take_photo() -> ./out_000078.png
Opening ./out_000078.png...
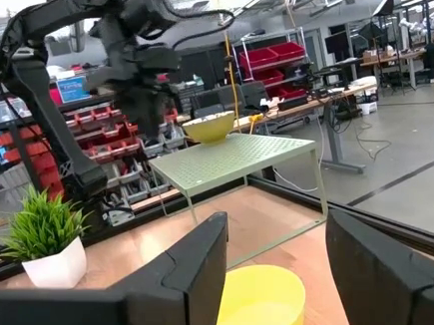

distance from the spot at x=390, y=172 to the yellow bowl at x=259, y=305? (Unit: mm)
About 2512mm
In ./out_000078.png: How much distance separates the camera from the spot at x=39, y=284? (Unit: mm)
About 540mm
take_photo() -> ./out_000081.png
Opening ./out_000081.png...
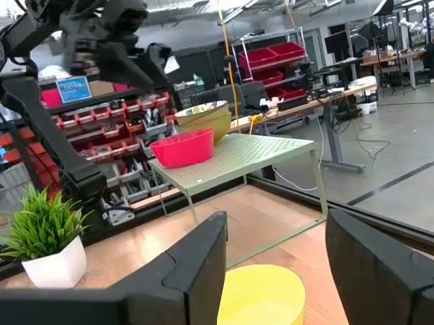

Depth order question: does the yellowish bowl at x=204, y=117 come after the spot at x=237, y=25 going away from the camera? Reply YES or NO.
NO
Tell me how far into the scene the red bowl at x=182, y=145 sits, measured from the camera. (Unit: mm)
About 554mm
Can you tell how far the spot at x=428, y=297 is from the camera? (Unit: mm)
About 52mm
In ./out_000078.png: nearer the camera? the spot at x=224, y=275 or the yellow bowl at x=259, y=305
The spot at x=224, y=275
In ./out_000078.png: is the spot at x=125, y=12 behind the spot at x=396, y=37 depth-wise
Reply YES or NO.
NO
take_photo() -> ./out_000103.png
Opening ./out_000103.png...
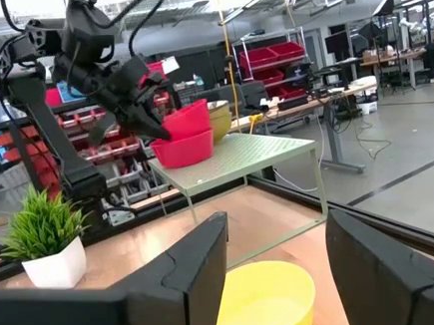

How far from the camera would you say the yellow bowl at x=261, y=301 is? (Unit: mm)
About 362mm
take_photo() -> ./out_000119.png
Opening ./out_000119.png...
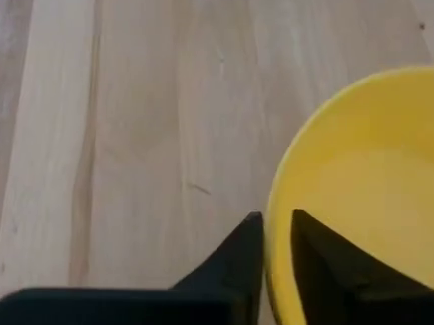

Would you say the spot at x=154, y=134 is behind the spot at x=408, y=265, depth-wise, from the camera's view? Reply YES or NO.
YES
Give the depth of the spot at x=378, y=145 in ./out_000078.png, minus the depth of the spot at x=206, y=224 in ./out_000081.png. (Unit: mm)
3027mm
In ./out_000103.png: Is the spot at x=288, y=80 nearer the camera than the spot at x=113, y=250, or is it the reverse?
The spot at x=113, y=250
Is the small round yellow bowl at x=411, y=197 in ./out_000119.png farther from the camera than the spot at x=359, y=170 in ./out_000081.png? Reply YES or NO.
NO
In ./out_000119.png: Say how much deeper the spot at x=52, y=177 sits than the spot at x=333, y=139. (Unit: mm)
About 60mm
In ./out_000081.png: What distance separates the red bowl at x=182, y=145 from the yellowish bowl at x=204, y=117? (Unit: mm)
About 135mm
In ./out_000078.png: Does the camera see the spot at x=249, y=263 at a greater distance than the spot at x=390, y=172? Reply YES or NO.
NO
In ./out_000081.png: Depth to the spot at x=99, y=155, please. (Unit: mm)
About 2211mm
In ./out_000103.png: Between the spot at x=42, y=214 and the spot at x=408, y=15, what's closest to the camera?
The spot at x=42, y=214
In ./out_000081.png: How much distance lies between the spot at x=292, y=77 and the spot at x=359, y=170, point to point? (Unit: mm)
About 1239mm
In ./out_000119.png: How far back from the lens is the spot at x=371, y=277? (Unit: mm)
About 60mm
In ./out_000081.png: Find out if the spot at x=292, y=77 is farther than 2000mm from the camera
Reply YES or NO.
YES
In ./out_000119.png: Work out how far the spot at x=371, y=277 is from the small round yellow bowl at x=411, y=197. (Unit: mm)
About 86mm
